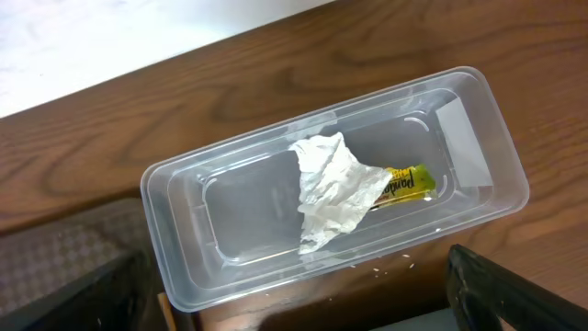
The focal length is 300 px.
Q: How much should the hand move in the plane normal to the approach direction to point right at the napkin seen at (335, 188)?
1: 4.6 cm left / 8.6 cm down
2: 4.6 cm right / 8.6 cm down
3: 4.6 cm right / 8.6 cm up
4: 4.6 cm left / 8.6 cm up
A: 2: 4.6 cm right / 8.6 cm down
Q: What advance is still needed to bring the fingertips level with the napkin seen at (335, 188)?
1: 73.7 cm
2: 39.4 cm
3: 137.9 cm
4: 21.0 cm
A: 4: 21.0 cm
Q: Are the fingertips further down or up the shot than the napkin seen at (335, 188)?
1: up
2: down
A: 2: down
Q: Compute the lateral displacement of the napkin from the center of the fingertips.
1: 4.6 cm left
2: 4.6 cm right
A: 2: 4.6 cm right
